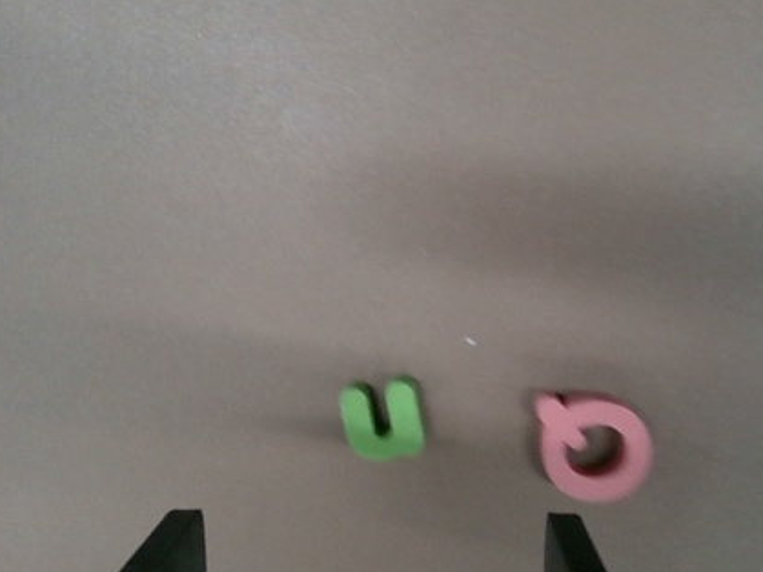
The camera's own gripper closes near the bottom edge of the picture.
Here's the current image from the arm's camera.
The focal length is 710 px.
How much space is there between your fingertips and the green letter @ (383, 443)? 2.3 inches
